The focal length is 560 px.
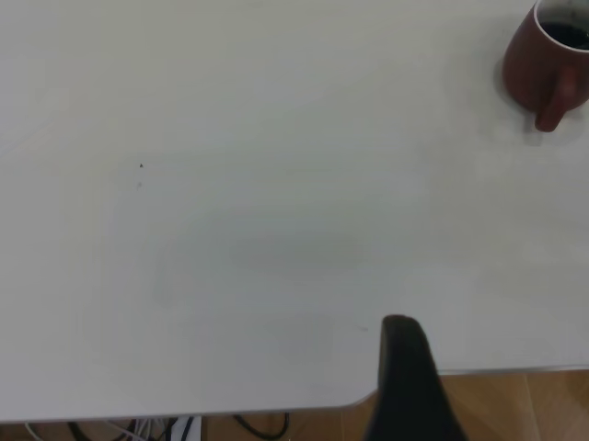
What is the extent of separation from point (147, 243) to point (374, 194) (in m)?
0.215

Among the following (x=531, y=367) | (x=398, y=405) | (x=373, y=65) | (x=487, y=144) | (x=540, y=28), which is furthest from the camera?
(x=373, y=65)

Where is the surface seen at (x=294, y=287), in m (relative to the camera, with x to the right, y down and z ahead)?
(-0.006, 0.053, 0.496)

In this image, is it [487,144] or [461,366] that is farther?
[487,144]

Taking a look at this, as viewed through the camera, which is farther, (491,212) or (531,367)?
(491,212)

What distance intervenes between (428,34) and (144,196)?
349 mm

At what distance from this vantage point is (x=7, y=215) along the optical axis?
0.532 meters

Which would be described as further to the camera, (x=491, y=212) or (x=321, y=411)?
(x=491, y=212)

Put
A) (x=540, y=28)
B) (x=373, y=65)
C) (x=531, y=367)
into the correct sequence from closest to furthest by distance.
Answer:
1. (x=531, y=367)
2. (x=540, y=28)
3. (x=373, y=65)

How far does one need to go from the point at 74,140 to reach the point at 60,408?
10.22 inches

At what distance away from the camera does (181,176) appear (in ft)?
1.792

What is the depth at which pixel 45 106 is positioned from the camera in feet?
1.918

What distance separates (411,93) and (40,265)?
39.5 cm

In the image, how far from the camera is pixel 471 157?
550 millimetres

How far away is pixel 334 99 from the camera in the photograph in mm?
583

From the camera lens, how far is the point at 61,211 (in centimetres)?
53.2

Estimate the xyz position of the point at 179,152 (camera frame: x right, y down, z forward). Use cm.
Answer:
(-12.0, -7.4, 55.8)

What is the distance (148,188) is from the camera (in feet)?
1.776

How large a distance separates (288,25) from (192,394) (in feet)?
1.325

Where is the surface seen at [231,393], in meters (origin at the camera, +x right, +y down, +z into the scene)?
(-0.056, 0.135, 0.459)

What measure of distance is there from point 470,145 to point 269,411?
315 millimetres

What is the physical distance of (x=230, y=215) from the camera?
52.8cm

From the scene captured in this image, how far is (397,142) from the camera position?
559 millimetres
